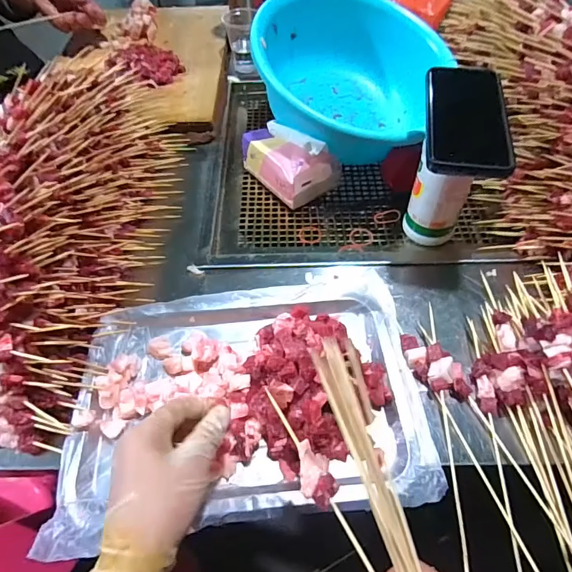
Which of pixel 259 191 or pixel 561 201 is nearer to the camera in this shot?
pixel 561 201

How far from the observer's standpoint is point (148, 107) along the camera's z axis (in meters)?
0.63

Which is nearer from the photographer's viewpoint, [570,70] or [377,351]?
[377,351]

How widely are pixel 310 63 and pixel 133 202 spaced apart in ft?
1.21

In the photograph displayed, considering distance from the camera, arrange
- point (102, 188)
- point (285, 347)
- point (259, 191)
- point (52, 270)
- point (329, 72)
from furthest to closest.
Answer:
1. point (329, 72)
2. point (259, 191)
3. point (102, 188)
4. point (52, 270)
5. point (285, 347)

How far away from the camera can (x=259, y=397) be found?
0.38 metres

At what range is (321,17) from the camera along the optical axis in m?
0.62

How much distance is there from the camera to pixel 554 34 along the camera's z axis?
1.637 ft

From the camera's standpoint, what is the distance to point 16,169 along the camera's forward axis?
0.41 m

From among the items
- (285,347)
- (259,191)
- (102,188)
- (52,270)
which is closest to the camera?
(285,347)

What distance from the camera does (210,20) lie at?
2.688ft

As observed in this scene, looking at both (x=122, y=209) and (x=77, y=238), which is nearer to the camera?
(x=77, y=238)

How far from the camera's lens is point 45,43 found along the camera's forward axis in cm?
89.5

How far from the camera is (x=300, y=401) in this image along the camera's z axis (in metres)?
0.37

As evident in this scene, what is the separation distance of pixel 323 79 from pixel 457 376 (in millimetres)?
520

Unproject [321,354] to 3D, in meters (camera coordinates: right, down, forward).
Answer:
(0.033, 0.063, 0.380)

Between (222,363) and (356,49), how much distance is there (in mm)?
535

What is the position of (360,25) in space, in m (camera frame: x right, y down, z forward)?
(0.111, -0.391, 0.623)

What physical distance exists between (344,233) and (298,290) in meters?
0.14

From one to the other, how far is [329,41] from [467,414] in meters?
0.57

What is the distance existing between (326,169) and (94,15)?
50.5cm

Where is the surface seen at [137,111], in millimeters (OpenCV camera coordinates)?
(-222, -260, 617)

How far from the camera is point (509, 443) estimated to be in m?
0.39
